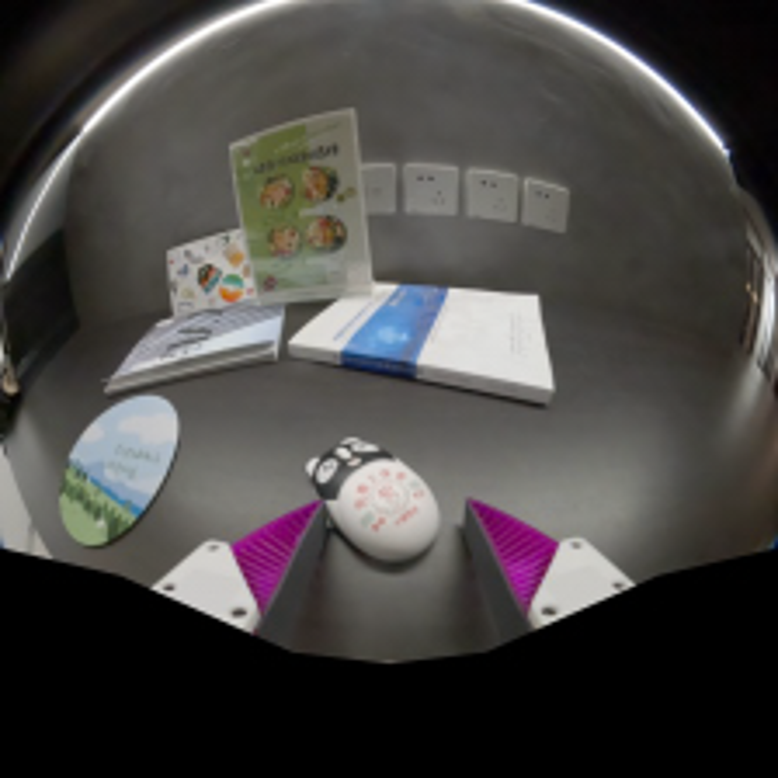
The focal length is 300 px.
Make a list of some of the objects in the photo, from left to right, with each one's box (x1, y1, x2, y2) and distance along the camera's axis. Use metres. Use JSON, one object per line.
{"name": "gray notebook", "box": [104, 302, 285, 396], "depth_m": 0.400}
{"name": "white patterned card", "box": [167, 229, 257, 316], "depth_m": 0.490}
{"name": "green menu sign", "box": [229, 111, 372, 302], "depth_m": 0.370}
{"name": "white blue book", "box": [288, 285, 556, 403], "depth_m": 0.339}
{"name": "white panda computer mouse", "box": [306, 438, 441, 563], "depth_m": 0.170}
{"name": "white wall socket", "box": [361, 163, 396, 215], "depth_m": 0.414}
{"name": "white wall socket", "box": [403, 163, 458, 215], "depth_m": 0.420}
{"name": "white wall socket", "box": [465, 170, 518, 222], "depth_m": 0.416}
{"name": "white wall socket", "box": [521, 177, 570, 233], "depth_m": 0.408}

